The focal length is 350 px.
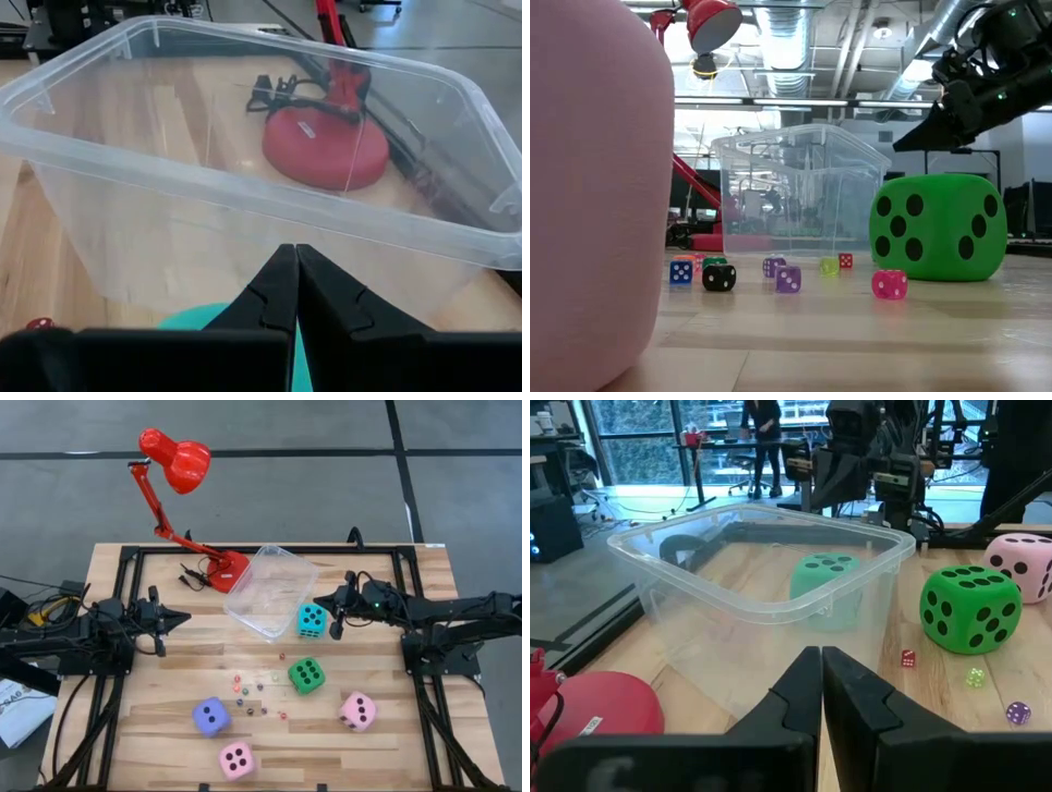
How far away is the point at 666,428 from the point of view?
4.560 metres

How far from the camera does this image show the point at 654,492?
16.049 feet

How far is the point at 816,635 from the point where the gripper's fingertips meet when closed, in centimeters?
14.5

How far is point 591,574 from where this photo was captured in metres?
2.899

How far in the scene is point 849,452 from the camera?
43.8 cm

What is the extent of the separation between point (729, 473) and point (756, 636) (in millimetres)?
4620

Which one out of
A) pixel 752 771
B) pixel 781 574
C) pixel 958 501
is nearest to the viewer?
pixel 752 771

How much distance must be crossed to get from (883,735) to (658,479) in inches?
213.35

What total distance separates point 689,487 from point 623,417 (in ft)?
3.981

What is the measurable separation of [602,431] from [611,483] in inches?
26.22

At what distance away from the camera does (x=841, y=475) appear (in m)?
0.422

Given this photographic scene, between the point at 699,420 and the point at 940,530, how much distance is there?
14.780ft

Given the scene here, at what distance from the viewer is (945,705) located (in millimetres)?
329

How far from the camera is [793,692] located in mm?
73

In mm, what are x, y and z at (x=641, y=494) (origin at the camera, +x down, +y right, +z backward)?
(-1375, -2044, -4813)

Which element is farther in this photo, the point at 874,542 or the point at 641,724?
the point at 874,542

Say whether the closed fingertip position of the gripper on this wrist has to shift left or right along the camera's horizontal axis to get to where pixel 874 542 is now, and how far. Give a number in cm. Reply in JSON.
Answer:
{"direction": "right", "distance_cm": 6.8}

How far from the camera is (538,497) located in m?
3.288

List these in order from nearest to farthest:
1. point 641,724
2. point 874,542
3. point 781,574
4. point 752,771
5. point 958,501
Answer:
1. point 752,771
2. point 641,724
3. point 874,542
4. point 781,574
5. point 958,501

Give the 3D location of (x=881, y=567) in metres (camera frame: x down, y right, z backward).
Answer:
(-0.021, 0.068, -0.262)

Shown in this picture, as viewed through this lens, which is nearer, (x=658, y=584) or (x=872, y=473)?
(x=658, y=584)

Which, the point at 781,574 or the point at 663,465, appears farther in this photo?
the point at 663,465

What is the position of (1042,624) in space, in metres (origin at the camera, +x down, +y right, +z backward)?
(0.037, 0.319, -0.440)

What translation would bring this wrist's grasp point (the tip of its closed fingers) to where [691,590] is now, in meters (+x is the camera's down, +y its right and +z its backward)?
(-0.024, -0.079, -0.133)

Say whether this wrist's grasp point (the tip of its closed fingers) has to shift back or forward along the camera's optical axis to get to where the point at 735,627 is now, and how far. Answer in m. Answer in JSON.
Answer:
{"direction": "forward", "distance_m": 0.144}

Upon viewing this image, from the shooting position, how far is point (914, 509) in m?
0.727

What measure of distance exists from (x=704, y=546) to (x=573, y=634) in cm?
205.5
